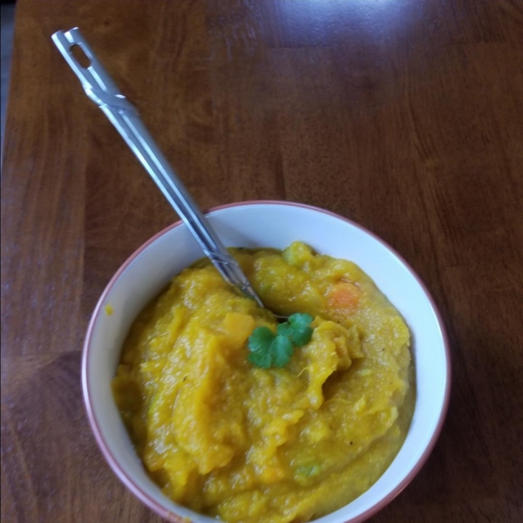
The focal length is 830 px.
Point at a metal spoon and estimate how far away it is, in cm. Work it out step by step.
Position in the image: (152, 158)
Edges: (60, 32), (280, 317)
Size in the image = √((280 - 60)² + (317 - 32)²) = 360 px
Actual size ≈ 14.0 cm
Depth = focal length · actual size / size in the image = 830 · 14.0 / 360 = 32.3 cm
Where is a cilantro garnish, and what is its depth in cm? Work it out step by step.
Position in the image: (279, 342)
Edges: (248, 360), (311, 321)
Size in the image = √((311 - 248)² + (360 - 321)²) = 74 px
Actual size ≈ 2.8 cm
Depth = focal length · actual size / size in the image = 830 · 2.8 / 74 = 31.4 cm
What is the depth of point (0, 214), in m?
0.391
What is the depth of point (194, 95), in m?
0.419
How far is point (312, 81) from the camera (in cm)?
42.7
